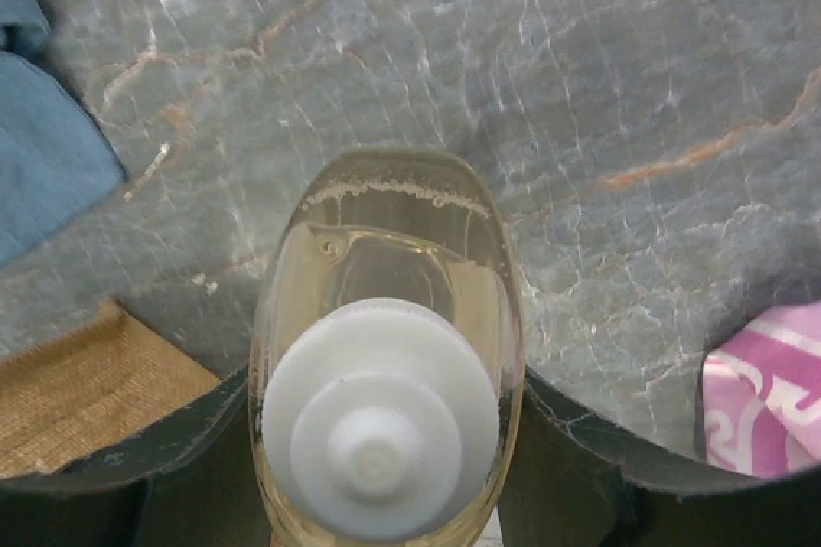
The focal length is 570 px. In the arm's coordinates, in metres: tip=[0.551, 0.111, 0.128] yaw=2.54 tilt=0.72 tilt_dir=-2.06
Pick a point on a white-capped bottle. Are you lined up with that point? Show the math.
White-capped bottle: pixel (387, 370)
Spot straight below the gripper: (385, 362)
Offset right in the image ~ 0.007 m
Offset up in the image ~ 0.016 m
Image right, in the arm's axes = (cos(yaw), sin(yaw)) = (cos(2.54), sin(2.54)) = (-0.824, 0.566)
Image up, in the arm's axes = (-sin(yaw), cos(yaw)) = (-0.566, -0.824)
Move = offset right * image right + offset up * image up = 0.007 * (-0.824, 0.566) + 0.016 * (-0.566, -0.824) = (-0.015, -0.009) m
Target = tip + move = (0.551, 0.111) + (-0.015, -0.009) = (0.536, 0.102) m
Length of the move = sqrt((-0.015)**2 + (-0.009)**2) = 0.017 m
Lined up (within 0.02 m)? 0.017 < 0.02, so yes
